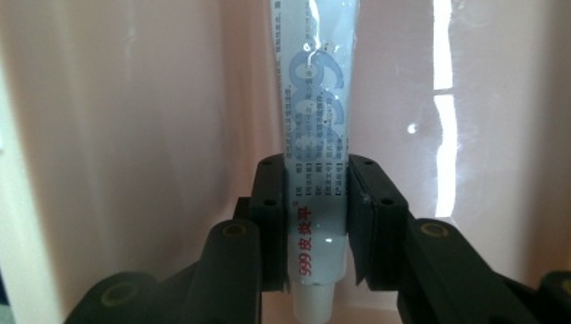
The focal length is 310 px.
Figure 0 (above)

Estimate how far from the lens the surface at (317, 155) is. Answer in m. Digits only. 0.092
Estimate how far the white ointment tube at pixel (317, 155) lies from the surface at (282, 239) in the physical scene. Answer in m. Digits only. 0.027
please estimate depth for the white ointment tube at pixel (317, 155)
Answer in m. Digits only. 0.092
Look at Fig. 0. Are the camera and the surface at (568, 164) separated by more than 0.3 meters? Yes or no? No.
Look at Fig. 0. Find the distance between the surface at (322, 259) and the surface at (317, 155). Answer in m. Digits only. 0.035
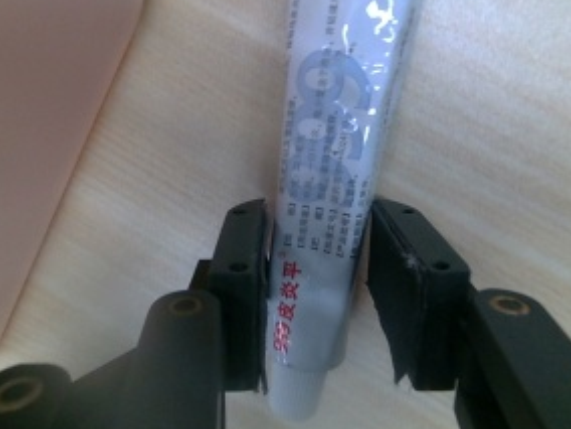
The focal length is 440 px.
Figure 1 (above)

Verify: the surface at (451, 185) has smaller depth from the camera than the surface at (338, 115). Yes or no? No.
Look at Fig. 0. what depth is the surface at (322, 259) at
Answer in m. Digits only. 0.101
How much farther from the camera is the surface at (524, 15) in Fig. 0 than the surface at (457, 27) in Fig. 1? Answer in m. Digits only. 0.035
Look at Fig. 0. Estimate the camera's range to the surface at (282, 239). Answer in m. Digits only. 0.079
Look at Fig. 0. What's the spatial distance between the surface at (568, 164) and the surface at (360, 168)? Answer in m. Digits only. 0.111
